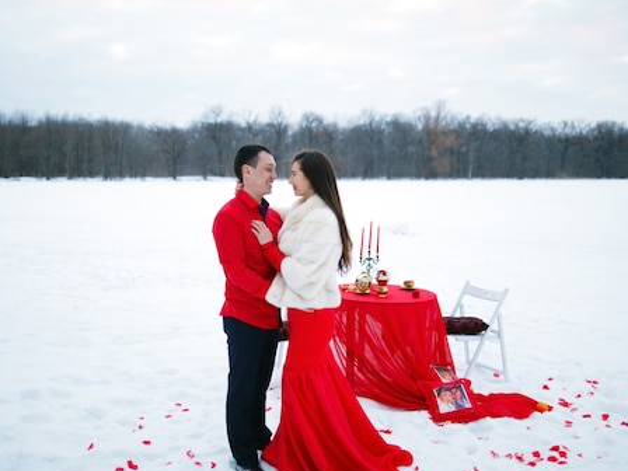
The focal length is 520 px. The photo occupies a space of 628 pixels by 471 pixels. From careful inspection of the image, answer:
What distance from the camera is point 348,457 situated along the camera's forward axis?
3295mm

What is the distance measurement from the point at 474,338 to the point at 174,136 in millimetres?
70778

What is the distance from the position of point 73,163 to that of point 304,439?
70323 millimetres

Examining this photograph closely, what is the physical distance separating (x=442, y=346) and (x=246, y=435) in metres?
2.10

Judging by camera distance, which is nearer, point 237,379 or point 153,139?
point 237,379

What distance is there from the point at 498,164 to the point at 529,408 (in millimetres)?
77799

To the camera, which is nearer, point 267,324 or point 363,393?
point 267,324

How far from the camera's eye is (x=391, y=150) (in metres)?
76.6

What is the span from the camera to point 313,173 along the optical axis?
3.16m

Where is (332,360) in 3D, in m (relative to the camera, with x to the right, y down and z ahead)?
(0.12, 0.82, 3.44)

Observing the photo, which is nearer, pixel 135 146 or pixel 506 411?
pixel 506 411

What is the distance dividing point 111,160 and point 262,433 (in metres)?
71.2

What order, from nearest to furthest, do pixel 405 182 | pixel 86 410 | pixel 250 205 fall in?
1. pixel 250 205
2. pixel 86 410
3. pixel 405 182

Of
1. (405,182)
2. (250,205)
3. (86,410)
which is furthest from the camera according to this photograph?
(405,182)

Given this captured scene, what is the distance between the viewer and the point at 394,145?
7729 centimetres

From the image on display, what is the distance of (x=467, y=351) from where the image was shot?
5810 mm

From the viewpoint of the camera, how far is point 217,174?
237ft

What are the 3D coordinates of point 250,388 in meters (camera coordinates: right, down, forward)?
(-0.41, 0.99, 3.34)

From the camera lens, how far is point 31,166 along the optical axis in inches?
2428

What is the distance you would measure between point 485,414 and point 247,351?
2.30 meters

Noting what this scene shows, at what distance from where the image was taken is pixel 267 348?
3419mm

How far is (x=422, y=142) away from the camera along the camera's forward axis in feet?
253

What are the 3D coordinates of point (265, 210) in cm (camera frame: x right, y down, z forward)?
(-31, -16, 333)
